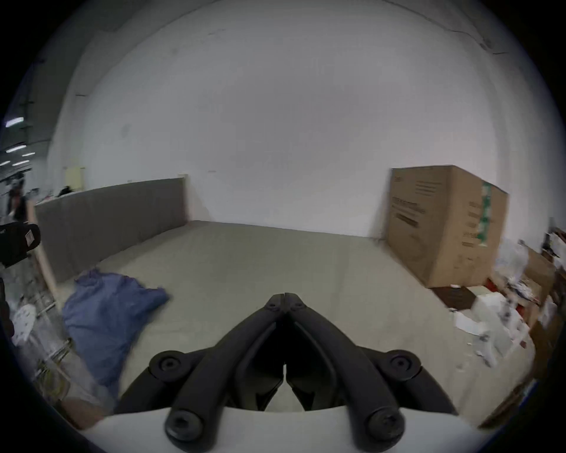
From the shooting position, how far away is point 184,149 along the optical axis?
1.126 metres

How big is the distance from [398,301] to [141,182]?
1392mm

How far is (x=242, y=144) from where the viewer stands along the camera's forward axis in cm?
105.6

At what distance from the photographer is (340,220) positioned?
3.605ft

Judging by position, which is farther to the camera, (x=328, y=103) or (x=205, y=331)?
(x=328, y=103)

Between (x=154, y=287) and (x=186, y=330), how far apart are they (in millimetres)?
239

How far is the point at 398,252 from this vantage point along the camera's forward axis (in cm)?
79.3

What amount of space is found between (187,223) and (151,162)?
78.4cm

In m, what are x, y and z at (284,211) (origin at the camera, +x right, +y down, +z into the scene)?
(0.013, -0.104, 1.145)

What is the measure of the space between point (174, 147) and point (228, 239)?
0.989 meters

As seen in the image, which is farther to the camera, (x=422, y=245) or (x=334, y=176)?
(x=334, y=176)

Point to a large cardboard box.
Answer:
(444, 223)

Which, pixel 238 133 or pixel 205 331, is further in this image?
pixel 238 133

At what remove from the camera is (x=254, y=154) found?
1067 millimetres

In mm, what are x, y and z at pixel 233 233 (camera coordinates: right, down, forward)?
(-307, 41, 1017)

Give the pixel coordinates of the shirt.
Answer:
[104, 312]

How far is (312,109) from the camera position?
92.0 centimetres

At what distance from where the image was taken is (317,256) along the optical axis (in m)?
0.771

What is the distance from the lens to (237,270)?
0.616m
